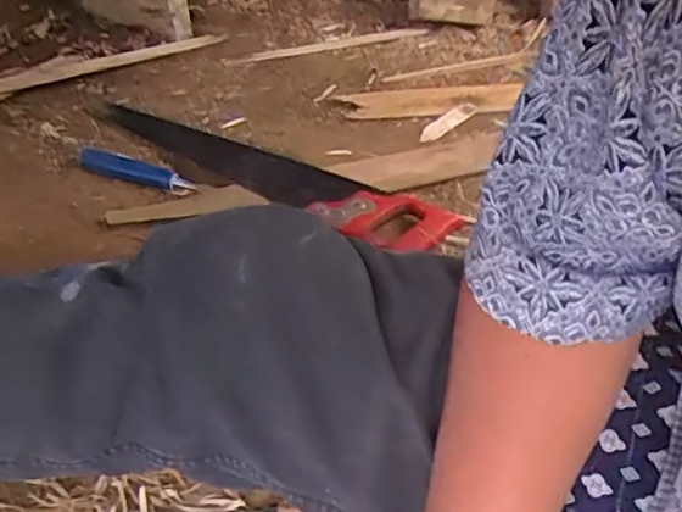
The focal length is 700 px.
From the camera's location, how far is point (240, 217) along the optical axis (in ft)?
1.481

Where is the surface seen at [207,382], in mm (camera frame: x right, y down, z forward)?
(-77, 73, 403)

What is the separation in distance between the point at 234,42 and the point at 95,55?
0.205m

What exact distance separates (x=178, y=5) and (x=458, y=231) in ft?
1.845

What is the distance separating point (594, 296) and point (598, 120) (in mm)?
76

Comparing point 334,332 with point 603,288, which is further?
point 334,332

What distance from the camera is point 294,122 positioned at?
91.3cm

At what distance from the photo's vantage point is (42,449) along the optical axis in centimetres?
44.2

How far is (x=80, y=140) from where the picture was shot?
840 millimetres

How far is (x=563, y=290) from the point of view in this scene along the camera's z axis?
30.1 centimetres

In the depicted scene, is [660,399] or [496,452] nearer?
[496,452]

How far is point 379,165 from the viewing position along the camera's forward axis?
82.2 centimetres

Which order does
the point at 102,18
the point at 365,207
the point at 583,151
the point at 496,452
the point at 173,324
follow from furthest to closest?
the point at 102,18 > the point at 365,207 > the point at 173,324 > the point at 496,452 > the point at 583,151

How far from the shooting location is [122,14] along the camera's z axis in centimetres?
103.0

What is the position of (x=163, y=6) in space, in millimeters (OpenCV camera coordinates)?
(-256, -359, 1007)

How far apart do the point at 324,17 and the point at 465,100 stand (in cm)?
35.8

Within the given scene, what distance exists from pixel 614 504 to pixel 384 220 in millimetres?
439

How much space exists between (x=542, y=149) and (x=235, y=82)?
0.730 m

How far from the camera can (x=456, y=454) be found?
0.319 m

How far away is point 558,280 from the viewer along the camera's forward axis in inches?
11.81

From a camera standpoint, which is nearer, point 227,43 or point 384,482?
point 384,482

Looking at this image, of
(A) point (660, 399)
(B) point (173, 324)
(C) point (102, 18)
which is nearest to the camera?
(A) point (660, 399)

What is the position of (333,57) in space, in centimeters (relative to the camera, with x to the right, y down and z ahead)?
(-1.2, -30.0, 105.7)
